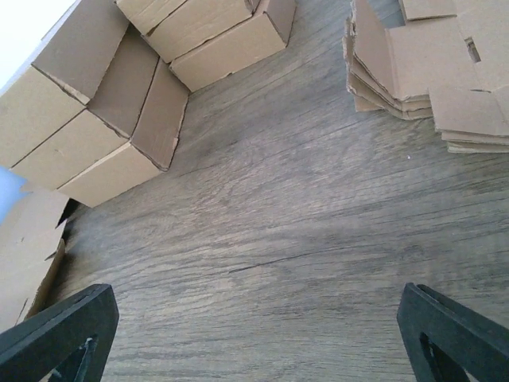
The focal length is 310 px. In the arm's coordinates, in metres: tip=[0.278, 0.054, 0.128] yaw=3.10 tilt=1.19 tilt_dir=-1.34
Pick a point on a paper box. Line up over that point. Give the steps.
Paper box: pixel (138, 161)
Where the gripper would land: (378, 362)
Offset right in the picture ≈ -0.239 m
Offset up in the picture ≈ 0.249 m
Picture right, in the arm's axes = (cos(yaw), sin(yaw)) = (cos(3.10), sin(3.10)) = (-0.999, 0.042)
Picture up, in the arm's axes = (-sin(yaw), cos(yaw)) = (-0.042, -0.999)
Move = offset right × picture right + offset up × picture up = -0.239 × (-0.999, 0.042) + 0.249 × (-0.042, -0.999) = (0.228, -0.259) m
Target = tip + move = (0.278, 0.054) + (0.228, -0.259) = (0.506, -0.205) m
Distance to move = √(0.228² + (-0.259)²) = 0.345 m
Lined up already (within 0.02 m)? 0.345 ≥ 0.02, so no
